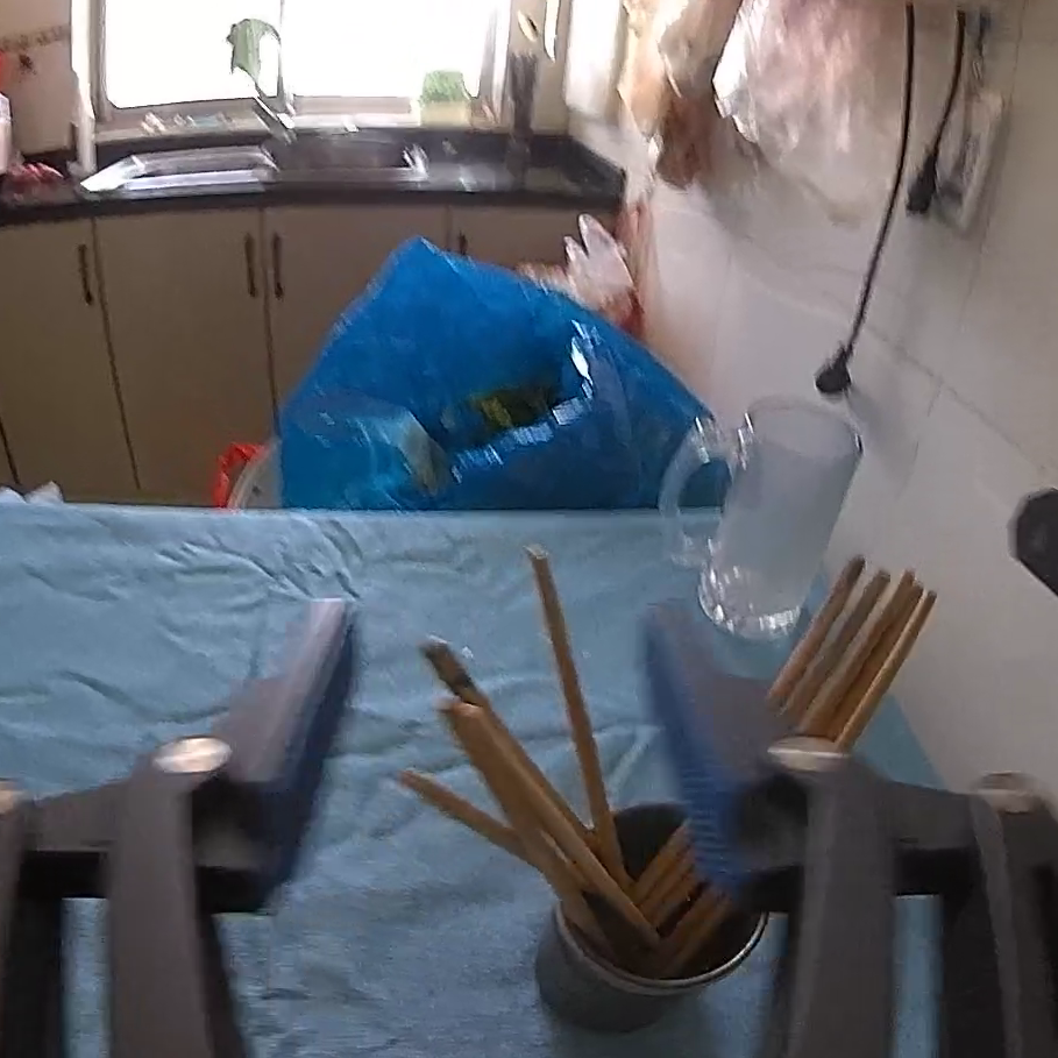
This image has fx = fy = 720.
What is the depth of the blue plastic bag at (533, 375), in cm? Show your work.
True span ≈ 39.4 cm
Edges: (309, 375), (673, 375)
Span in the image = 673 - 309 = 364 px
Distance from the camera = focal length × true span / span in the image = 720 × 39.4 / 364 = 77.9 cm
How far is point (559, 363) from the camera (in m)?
0.803
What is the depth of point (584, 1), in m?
1.420
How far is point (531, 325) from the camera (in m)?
0.793
